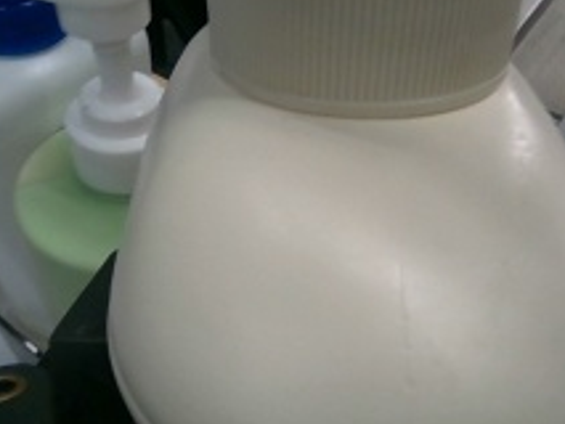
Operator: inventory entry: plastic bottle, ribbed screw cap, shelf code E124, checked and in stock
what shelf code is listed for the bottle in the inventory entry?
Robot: shelf code E124
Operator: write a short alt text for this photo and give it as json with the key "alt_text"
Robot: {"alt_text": "close-up of a cream bottle with a ribbed cap, with a green pump bottle and a blue-capped container behind it"}
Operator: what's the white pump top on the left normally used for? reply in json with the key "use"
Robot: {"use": "dispensing liquid such as soap or lotion by pressing down"}
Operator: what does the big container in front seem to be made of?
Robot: it looks like it's made of smooth, off-white plastic.
Operator: Compute the depth of the spot at pixel <94, 136> in camera coordinates. Give it in cm.
Robot: 16.8
